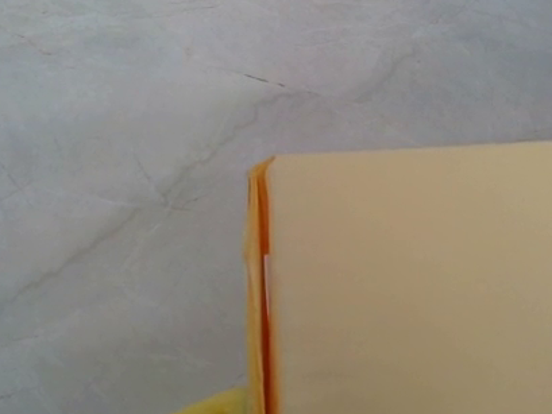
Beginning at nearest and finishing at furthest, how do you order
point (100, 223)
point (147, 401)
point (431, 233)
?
point (431, 233), point (147, 401), point (100, 223)

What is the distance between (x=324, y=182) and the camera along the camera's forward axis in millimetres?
62

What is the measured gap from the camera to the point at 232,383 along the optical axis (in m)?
0.15

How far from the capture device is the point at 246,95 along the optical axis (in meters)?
0.21

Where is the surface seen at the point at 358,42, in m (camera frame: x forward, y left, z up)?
(0.229, -0.035, 0.070)

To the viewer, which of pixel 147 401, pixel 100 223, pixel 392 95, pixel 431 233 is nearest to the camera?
pixel 431 233

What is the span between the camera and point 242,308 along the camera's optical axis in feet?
0.52

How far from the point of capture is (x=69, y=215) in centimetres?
18.0

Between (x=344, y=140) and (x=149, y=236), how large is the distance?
3.11 inches

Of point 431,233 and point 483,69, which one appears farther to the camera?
point 483,69

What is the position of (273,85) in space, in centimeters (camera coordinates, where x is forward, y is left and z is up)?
(21.4, 0.1, 4.9)

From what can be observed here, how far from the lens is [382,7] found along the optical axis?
24.2 cm

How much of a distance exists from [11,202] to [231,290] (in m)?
0.09

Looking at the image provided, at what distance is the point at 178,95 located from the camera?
0.696 ft

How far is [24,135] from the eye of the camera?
0.20 metres

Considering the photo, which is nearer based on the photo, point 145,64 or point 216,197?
point 216,197

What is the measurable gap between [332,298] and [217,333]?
0.358 feet

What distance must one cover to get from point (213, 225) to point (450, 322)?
5.17 inches

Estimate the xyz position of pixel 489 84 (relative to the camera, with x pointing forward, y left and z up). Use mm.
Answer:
(214, -86, 49)

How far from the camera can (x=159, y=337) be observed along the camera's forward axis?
15.5cm

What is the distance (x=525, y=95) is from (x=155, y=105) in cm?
14.6

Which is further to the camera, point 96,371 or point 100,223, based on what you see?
point 100,223

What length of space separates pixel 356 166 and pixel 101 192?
0.463 feet
